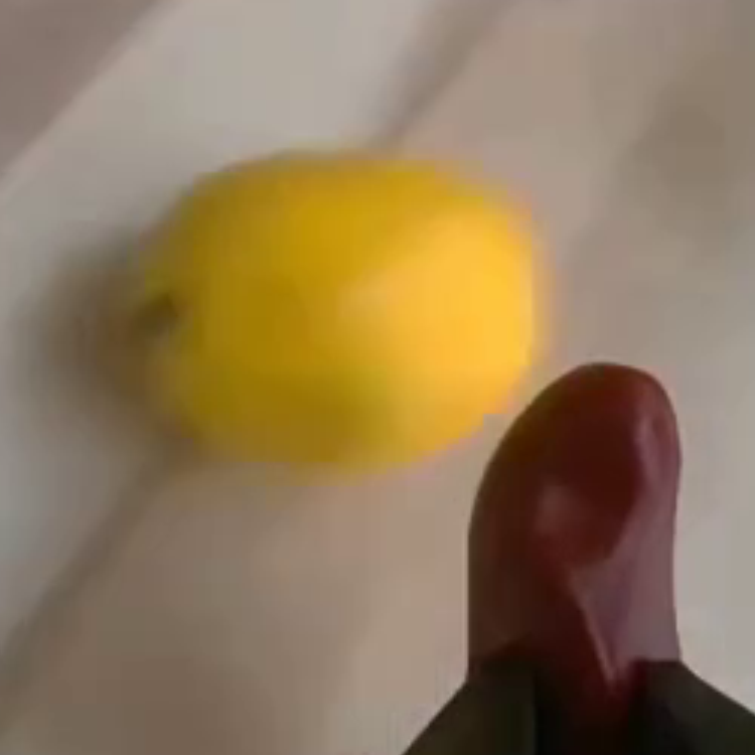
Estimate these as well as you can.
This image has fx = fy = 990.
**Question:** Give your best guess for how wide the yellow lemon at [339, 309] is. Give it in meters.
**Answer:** 0.059 metres

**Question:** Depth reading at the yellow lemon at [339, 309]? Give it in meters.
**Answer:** 0.129 metres

